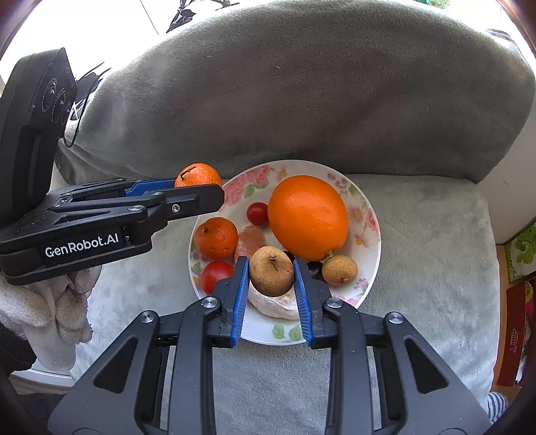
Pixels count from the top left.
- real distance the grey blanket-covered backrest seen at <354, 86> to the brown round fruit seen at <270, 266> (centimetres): 15
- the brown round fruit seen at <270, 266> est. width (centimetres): 2
